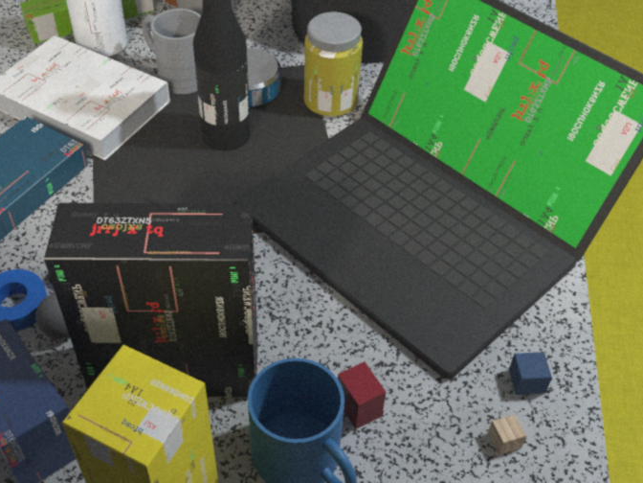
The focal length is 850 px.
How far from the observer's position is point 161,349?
74.5 centimetres

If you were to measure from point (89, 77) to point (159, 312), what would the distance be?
0.478m

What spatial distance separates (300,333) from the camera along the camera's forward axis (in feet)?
2.817

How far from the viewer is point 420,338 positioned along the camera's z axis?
84.3 cm

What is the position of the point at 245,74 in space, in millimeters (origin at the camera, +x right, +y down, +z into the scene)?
(-87, -190, 970)

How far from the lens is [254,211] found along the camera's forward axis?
0.950 m

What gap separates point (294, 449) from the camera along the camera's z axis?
27.05 inches

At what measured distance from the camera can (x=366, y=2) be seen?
1.079 metres

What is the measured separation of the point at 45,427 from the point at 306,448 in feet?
0.715

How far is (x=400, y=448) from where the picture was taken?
77.9 centimetres

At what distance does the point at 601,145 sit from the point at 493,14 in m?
0.186

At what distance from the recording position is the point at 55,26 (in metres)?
1.162

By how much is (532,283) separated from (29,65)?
0.679 m

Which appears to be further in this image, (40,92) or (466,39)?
(40,92)

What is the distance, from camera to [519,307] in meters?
0.873

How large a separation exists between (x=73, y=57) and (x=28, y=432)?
22.60 inches

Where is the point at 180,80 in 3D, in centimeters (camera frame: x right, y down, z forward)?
(-18.1, -20.5, 108.5)

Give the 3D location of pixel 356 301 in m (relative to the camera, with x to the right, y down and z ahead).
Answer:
(0.036, 0.061, 0.873)

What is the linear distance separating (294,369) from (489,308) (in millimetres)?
238
